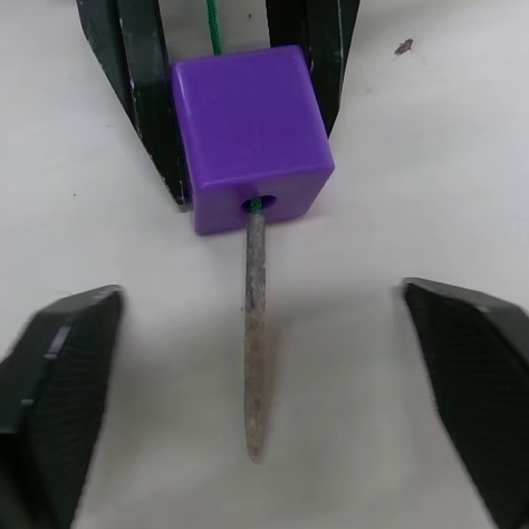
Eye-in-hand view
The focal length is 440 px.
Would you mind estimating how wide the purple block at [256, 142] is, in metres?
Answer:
0.028 m.
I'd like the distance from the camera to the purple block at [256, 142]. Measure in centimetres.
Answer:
8.5 cm.
